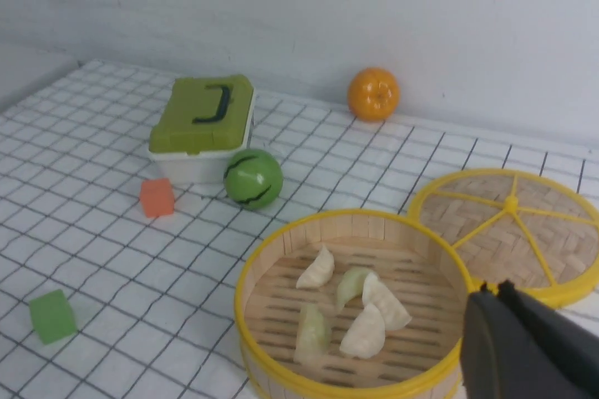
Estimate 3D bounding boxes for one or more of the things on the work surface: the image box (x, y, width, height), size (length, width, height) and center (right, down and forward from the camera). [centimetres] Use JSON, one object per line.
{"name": "green cube", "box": [29, 289, 48, 56], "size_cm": [3.7, 3.7, 3.3], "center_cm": [-25.9, 12.5, 53.3]}

